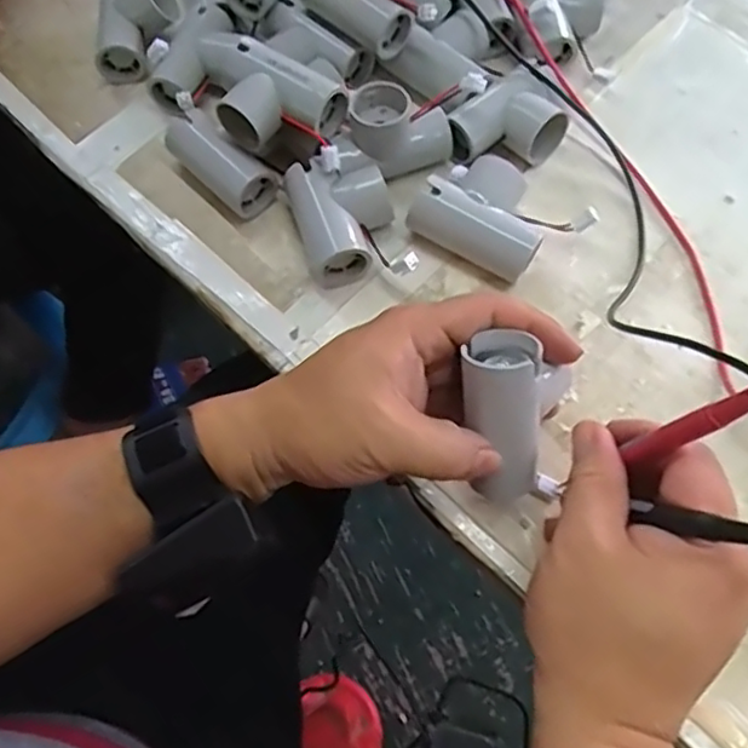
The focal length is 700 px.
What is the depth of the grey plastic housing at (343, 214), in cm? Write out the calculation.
Endpoints: (321, 147), (361, 277)
Real size ≈ 8.0 cm
Size in the image = √((361 - 321)² + (277 - 147)²) = 136 px
Depth = focal length · real size / size in the image = 700 · 8.0 / 136 = 41.2 cm
